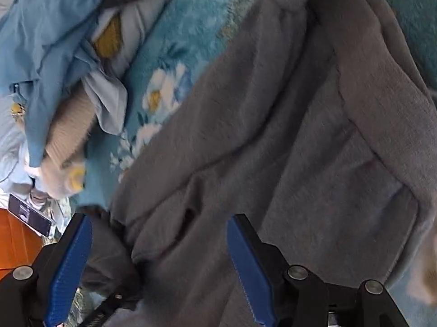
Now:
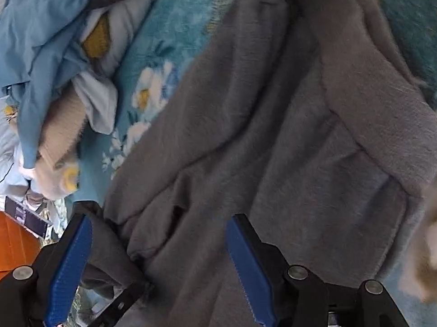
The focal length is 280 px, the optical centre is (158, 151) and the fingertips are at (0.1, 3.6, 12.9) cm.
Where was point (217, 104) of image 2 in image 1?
[233, 109]
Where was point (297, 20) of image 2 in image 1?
[314, 27]
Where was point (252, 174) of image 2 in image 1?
[266, 179]
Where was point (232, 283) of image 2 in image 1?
[238, 285]
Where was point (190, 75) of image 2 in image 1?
[205, 79]
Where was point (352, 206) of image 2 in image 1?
[366, 212]
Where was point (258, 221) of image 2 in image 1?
[272, 225]
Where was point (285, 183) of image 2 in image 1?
[301, 189]
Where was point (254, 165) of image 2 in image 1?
[268, 170]
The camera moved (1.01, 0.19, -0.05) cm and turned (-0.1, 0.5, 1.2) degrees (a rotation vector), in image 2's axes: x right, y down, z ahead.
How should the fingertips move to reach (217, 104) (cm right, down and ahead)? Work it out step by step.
Match in image 1: (233, 109)
Lens distortion: too large to triangulate
Estimated depth ≈ 20.1 cm
Right of the camera = (x − centre x) × depth ÷ focal length = (217 − 158) × 20.1 ÷ 280 = 4.2 cm
Down from the camera = (y − centre y) × depth ÷ focal length = (104 − 151) × 20.1 ÷ 280 = -3.4 cm
Offset = (right, down, depth) − fingertips = (4.2, -3.4, 20.1) − (0.1, 3.6, 12.9) = (4.1, -7.0, 7.2) cm
Would closing now pinch that exact spot? no
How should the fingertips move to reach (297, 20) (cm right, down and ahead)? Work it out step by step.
Match in image 1: (314, 27)
Lens distortion: too large to triangulate
Estimated depth ≈ 15.6 cm
Right of the camera ≈ 9.3 cm
Down from the camera ≈ -8.9 cm
Offset = (right, down, depth) − fingertips = (9.3, -8.9, 15.6) − (0.1, 3.6, 12.9) = (9.2, -12.5, 2.7) cm
Would closing now pinch that exact spot? no
